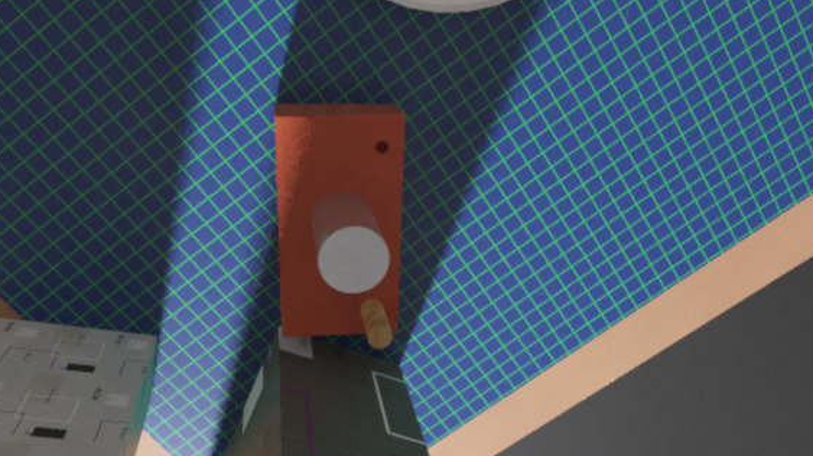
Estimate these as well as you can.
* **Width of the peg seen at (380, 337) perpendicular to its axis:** 0.5 inches
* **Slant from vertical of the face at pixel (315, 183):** 90°
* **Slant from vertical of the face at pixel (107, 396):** 0°
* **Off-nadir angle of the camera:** 21°
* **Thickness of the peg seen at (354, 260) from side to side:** 1.2 inches
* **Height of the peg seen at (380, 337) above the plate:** 1.2 inches
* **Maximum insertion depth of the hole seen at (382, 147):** 0.3 inches
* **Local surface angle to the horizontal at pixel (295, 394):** 90°
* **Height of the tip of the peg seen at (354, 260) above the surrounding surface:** 2.1 inches
